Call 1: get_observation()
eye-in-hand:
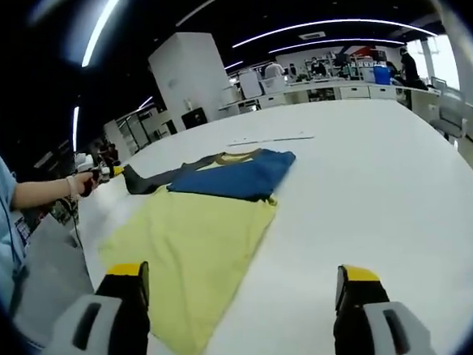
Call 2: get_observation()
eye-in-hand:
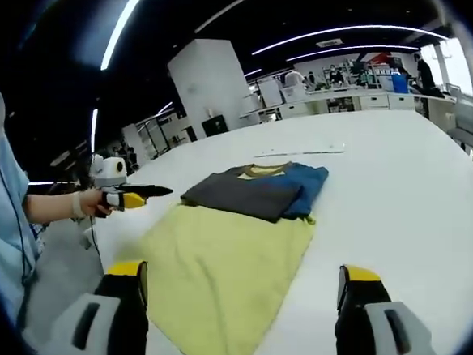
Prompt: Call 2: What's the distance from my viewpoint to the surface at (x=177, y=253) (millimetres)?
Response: ~263 mm.

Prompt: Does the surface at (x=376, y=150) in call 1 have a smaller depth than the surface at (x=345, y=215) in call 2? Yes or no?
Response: No.

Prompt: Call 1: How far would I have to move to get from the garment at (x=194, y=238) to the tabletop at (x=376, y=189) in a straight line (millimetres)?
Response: ~279 mm.

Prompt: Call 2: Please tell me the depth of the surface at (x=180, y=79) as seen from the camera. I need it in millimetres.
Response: ~2933 mm.

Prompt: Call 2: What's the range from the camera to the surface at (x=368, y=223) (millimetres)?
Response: ~175 mm.

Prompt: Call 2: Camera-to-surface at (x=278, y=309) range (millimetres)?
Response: ~133 mm.

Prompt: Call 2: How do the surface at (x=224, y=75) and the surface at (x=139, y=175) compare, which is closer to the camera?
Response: The surface at (x=139, y=175).

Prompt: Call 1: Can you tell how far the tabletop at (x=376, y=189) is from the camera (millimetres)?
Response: ~185 mm.

